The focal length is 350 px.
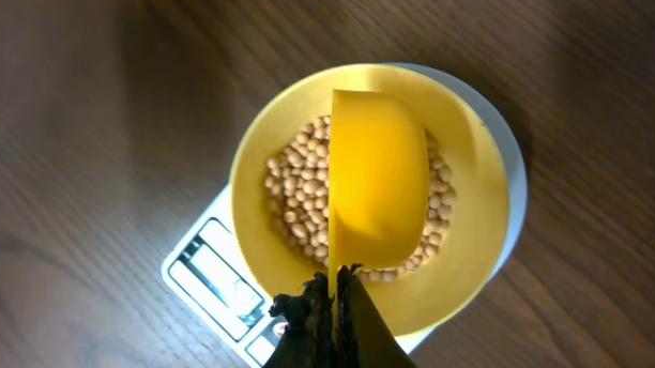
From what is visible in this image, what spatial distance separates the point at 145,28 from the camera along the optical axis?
0.241 meters

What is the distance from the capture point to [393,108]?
109mm

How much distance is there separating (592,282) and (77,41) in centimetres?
38.6

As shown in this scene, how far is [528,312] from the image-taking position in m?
0.223

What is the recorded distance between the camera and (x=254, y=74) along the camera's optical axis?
23.4cm

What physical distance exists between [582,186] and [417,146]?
174 mm

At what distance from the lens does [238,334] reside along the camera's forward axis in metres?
0.226

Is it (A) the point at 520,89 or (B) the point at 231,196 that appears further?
(A) the point at 520,89

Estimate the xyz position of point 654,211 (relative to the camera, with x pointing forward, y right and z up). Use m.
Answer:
(0.214, 0.201, -0.017)

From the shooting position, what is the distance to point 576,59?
215 millimetres

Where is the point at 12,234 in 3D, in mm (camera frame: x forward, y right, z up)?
(256, -237, -38)

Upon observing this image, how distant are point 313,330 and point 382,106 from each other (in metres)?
0.069

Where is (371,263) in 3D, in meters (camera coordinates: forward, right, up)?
(0.102, 0.013, -0.023)

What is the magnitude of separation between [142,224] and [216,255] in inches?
2.65

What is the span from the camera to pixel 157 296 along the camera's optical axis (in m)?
0.246

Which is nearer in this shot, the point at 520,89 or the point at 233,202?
the point at 233,202

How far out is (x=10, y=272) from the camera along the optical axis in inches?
10.14

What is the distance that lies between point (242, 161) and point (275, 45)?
11.3 cm

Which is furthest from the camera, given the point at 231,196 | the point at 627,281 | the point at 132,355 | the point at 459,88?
the point at 132,355

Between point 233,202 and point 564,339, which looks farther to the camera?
point 564,339

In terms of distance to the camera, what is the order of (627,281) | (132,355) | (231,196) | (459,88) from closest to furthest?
1. (231,196)
2. (459,88)
3. (627,281)
4. (132,355)

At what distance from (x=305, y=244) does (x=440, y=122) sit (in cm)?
9.2

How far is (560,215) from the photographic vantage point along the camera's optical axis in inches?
8.63
